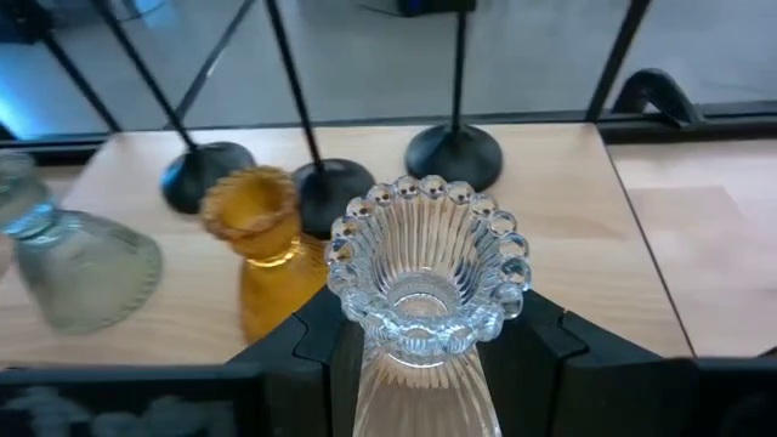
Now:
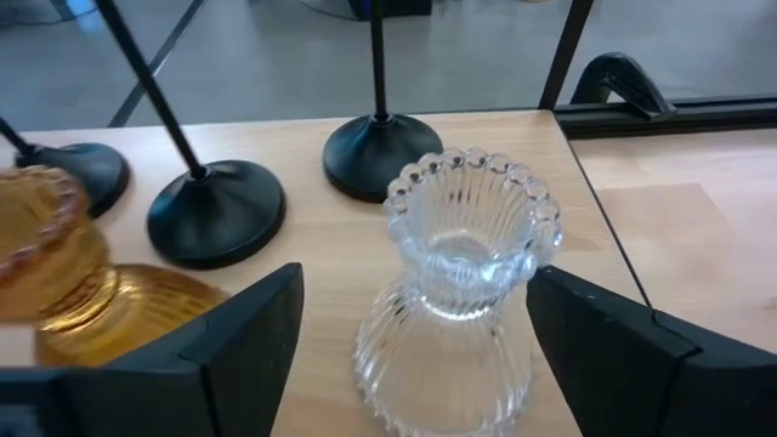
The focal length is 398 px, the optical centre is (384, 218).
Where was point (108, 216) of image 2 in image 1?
hidden
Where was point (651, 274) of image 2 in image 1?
[671, 260]
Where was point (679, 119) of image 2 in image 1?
[708, 129]
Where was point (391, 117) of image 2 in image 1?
[462, 128]
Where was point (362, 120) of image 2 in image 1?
[437, 130]
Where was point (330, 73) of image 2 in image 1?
[376, 69]
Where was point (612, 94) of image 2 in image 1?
[649, 104]
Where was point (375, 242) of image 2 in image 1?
hidden
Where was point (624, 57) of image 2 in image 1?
[660, 73]
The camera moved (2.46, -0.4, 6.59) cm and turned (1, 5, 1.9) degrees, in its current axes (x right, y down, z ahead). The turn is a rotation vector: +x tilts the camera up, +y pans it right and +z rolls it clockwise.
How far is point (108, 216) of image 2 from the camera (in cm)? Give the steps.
In image 1: hidden, so can't triangulate
Depth by eye ≈ 21.3 cm
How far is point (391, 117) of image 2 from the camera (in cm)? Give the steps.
In image 1: (462, 128)
Lens distortion: small
Corrected for the turn = (462, 128) rotated by (-1, -5, -1.9) degrees = (423, 134)
Parallax in x = 423 − 391 = 32 px
Pixels from centre = 423 − 384 = 39 px
Depth = (focal length × move right − pixels from centre × move ahead) ÷ parallax = (398 × 2.46 − 39 × 6.59) ÷ 32 = (979.08 − 257.01) ÷ 32 = 722.07 ÷ 32 = 22.6 cm
